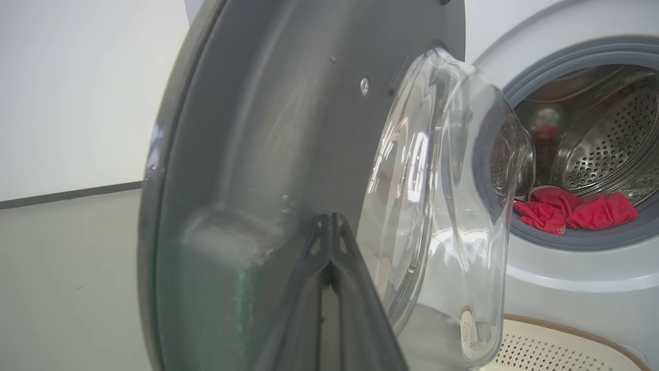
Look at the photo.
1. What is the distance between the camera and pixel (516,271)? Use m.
0.497
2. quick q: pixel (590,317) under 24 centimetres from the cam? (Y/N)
N
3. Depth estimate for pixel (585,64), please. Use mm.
329
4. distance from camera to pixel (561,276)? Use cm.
46.4
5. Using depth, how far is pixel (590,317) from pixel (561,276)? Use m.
0.094
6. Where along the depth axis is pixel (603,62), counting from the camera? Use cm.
31.9
